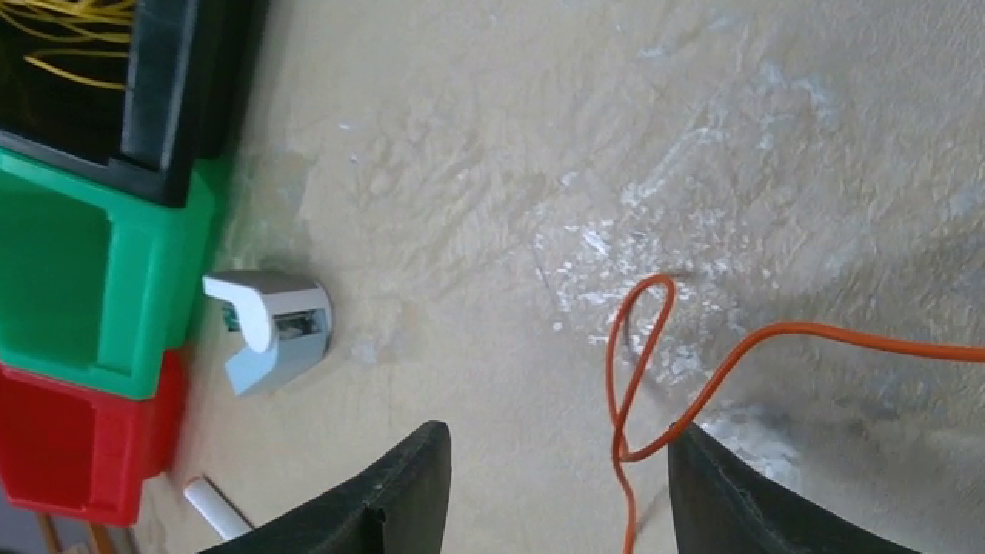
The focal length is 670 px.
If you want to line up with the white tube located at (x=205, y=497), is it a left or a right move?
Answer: Easy: left.
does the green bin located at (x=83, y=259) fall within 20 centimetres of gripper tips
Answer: Nope.
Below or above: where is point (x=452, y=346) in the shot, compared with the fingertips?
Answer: Point (x=452, y=346) appears above the fingertips in the shot.
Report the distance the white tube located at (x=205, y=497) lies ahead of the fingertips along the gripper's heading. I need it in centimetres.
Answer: Looks like 9.6 centimetres.
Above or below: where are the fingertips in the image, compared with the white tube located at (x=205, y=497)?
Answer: In the image, the fingertips are above the white tube located at (x=205, y=497).
